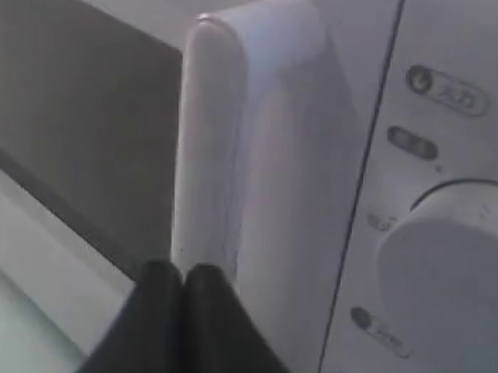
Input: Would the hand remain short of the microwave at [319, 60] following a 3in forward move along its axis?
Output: nope
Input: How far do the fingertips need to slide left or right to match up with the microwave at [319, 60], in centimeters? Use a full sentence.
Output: Taken left-right from the claw, the microwave at [319, 60] is located 3.3cm right.
